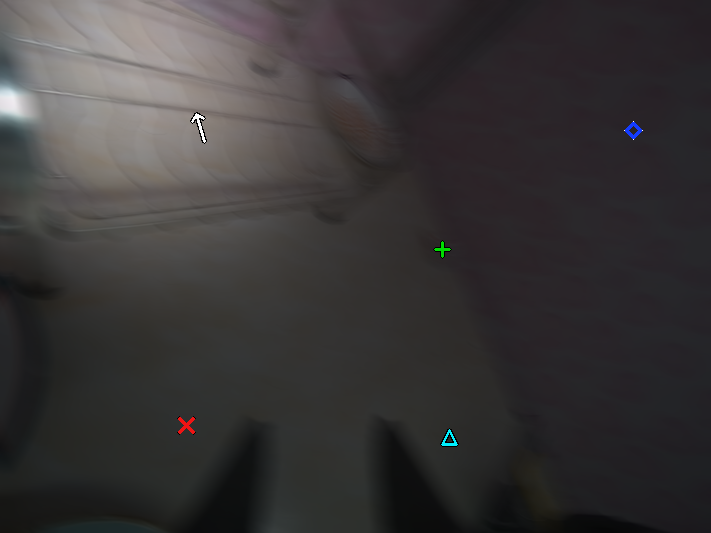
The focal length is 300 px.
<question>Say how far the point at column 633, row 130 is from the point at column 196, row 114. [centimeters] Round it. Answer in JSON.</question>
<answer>{"answer_cm": 69}</answer>
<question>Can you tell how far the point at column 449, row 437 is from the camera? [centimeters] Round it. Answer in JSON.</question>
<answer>{"answer_cm": 44}</answer>
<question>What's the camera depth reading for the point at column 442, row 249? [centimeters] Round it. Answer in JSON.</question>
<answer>{"answer_cm": 60}</answer>
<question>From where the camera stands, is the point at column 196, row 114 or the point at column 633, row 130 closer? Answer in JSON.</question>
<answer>{"answer": "point at column 196, row 114"}</answer>
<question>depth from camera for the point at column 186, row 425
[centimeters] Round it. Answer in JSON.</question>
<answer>{"answer_cm": 21}</answer>
